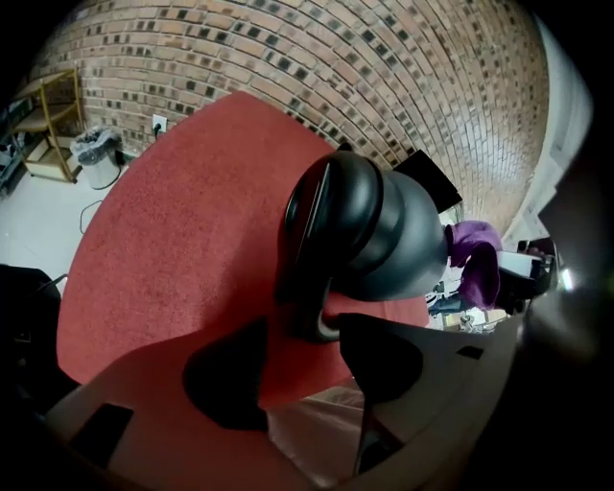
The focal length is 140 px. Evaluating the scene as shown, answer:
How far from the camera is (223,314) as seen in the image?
0.314 ft

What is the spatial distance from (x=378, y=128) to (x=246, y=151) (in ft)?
2.437

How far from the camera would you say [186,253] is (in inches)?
3.78

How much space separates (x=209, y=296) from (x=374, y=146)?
0.917 metres

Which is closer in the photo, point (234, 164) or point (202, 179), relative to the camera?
point (202, 179)

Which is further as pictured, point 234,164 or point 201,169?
point 234,164

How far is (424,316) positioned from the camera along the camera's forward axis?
0.367 m

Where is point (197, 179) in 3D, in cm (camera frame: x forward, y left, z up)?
(12.3, 10.9, 6.2)

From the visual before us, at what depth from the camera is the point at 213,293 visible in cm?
9.8

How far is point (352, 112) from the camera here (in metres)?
0.516

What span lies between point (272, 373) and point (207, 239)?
12.7 centimetres

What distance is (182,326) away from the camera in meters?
0.074

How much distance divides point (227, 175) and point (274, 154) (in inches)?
4.23

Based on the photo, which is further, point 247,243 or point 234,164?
point 234,164

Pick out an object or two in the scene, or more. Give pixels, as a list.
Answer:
- kettle (384,230)

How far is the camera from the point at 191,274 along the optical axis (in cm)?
9.2

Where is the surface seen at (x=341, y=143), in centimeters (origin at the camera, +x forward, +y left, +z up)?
(65.9, -20.1, 50.6)

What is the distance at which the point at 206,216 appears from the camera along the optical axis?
0.386 feet
